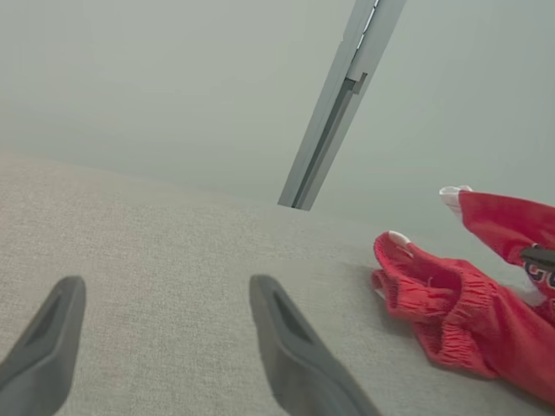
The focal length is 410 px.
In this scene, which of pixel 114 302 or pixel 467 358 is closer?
pixel 114 302

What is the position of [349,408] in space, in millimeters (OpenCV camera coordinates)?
(11, 32, 70)

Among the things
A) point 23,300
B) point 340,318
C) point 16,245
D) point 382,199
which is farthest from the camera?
point 382,199

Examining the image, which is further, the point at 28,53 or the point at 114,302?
the point at 28,53

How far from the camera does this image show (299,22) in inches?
25.89

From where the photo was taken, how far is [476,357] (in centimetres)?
30.1

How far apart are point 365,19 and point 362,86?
0.10 metres

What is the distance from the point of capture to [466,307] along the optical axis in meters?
0.29

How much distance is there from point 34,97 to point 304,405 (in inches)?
27.69

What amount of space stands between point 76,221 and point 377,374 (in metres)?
0.24

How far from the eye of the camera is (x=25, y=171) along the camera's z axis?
37.6cm

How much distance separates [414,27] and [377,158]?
0.21 meters

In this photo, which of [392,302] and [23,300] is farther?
[392,302]

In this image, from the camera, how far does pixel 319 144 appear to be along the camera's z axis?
0.77 meters

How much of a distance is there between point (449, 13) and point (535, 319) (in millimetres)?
545

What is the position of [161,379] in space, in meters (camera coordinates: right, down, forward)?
(-0.060, 0.091, 0.211)

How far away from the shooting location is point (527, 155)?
2.758 feet

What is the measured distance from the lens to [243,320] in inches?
10.75

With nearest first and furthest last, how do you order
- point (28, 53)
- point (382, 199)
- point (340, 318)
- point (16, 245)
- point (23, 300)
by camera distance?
point (23, 300)
point (16, 245)
point (340, 318)
point (28, 53)
point (382, 199)

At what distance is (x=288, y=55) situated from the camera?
26.65 inches

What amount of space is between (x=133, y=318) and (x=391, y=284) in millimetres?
186

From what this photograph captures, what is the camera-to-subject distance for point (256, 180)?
2.522 ft

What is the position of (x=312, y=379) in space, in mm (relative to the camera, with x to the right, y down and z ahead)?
(6, 30, 75)
